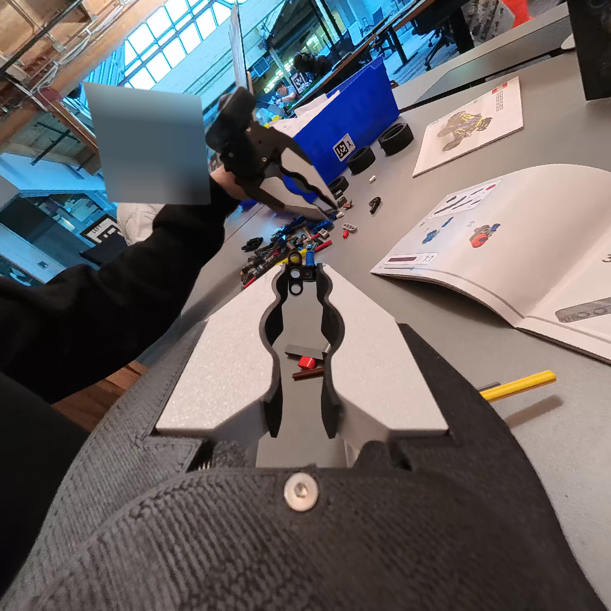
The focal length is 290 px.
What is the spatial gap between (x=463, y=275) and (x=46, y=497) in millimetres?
350

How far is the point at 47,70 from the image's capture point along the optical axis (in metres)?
3.447

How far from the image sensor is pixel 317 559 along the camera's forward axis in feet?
0.145

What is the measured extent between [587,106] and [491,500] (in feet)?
1.049

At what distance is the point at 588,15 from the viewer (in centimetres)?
18.5

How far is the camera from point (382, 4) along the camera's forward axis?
4.425 meters

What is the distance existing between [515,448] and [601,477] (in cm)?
7.2

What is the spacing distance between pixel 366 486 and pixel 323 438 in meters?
0.134

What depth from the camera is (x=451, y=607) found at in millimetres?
41

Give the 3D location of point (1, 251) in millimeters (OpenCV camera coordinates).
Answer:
(-3999, -717, 3672)

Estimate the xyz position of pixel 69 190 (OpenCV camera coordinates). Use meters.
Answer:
(-4.094, -2.008, 4.819)

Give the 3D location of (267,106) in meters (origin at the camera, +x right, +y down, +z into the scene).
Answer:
(-0.622, -3.257, 4.503)

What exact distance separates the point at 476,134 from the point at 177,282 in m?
0.417

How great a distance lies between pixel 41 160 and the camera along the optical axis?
4.691 metres

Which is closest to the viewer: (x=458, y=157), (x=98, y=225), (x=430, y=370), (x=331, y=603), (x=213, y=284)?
(x=331, y=603)

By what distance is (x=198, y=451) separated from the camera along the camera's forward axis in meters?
0.061

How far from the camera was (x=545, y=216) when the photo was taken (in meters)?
0.159

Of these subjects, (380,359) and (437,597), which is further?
(380,359)

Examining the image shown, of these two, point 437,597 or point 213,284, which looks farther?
point 213,284

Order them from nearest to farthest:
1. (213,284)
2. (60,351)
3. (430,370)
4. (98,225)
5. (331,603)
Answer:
(331,603)
(430,370)
(60,351)
(213,284)
(98,225)

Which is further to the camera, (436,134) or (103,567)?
(436,134)

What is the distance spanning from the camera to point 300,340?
0.258 m

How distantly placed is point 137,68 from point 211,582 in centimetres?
681.0
